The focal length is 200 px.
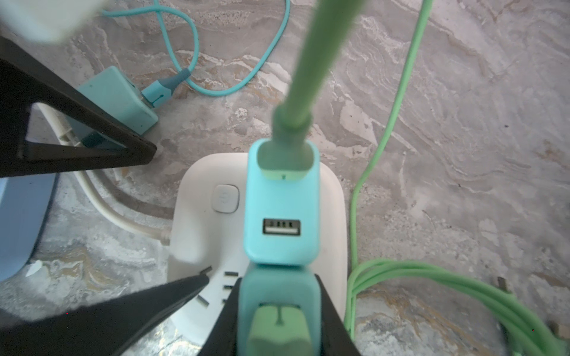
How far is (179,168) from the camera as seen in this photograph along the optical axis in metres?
0.150

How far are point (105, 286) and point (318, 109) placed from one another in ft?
0.632

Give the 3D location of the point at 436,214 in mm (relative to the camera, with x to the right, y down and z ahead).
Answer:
(113, 26, 137)

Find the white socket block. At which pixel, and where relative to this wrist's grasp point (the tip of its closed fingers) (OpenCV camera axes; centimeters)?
[198,235], offset (-3.9, -1.8, 1.7)

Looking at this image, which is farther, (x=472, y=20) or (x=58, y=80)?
(x=472, y=20)

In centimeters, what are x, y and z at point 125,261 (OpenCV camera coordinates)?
(-10.2, 5.8, 14.0)

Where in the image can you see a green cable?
(321, 61)

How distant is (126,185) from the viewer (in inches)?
5.87

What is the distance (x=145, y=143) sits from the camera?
134 mm

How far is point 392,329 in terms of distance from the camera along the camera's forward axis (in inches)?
4.97

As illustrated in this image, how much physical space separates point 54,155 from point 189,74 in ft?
0.309

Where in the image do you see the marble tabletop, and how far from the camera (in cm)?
(462,155), 14.3 cm

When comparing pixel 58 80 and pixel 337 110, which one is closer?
pixel 58 80

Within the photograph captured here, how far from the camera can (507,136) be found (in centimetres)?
14.3

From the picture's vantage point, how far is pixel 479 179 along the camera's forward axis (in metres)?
0.139

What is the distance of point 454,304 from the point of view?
12.7 centimetres

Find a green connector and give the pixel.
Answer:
[279, 327]

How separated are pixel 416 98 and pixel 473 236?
98 millimetres

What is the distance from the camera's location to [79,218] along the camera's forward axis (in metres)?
0.146

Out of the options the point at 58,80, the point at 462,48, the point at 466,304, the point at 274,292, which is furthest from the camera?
the point at 462,48

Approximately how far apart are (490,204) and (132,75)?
28.2 centimetres
